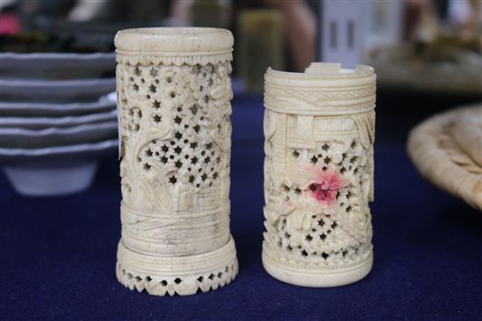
1. Need the closer of point [109, 60] and the carved base rim at [173, 281] to the camera.
The carved base rim at [173, 281]
2. Give me the range from the camera to point [122, 85].
54 centimeters
3. What's the range from the camera to point [124, 60]?
53 centimeters
4. What's the distance from my viewpoint to point [198, 157]?
54 centimeters
5. The carved base rim at [173, 281] is how far from point [122, 85]?
9 centimeters
6. Can you estimate how far point [109, 60] is from point [198, 157]?
15 centimeters
